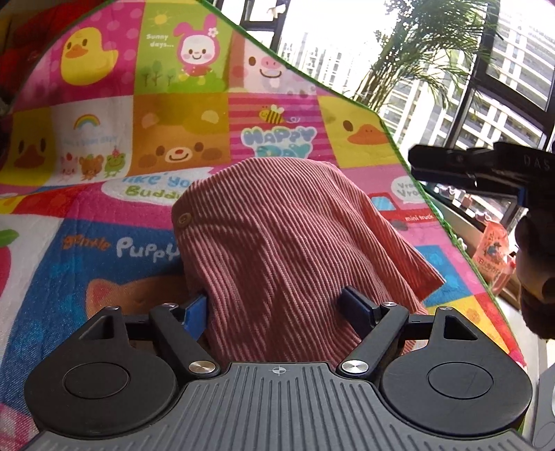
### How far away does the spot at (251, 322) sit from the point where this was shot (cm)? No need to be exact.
13 cm

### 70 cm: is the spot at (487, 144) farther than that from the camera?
yes

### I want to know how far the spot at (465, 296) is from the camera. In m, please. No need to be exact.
0.26 m

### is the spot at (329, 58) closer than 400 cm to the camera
yes

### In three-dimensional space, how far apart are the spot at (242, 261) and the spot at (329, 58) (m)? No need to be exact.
2.67 m

